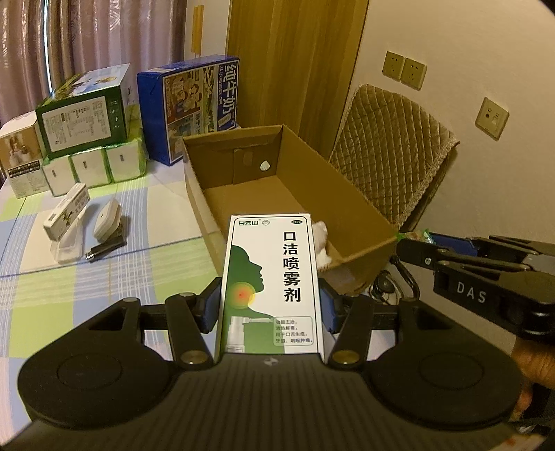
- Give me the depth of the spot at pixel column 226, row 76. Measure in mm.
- roughly 608 mm
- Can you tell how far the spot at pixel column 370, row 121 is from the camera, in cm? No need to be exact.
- roughly 79 cm
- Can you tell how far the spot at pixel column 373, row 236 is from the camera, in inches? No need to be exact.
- roughly 14 in
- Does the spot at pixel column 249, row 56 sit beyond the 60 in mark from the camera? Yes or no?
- no
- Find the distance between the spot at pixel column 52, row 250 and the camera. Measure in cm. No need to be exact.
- roughly 36 cm
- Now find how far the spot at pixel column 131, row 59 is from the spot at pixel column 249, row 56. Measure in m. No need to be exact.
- roughly 0.92 m
